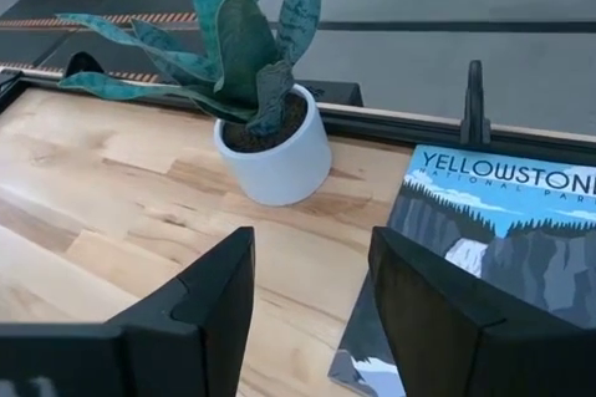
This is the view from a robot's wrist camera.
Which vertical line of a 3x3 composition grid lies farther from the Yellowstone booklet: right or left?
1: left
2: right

1

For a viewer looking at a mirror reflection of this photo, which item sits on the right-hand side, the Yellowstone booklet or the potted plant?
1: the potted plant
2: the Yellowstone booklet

1

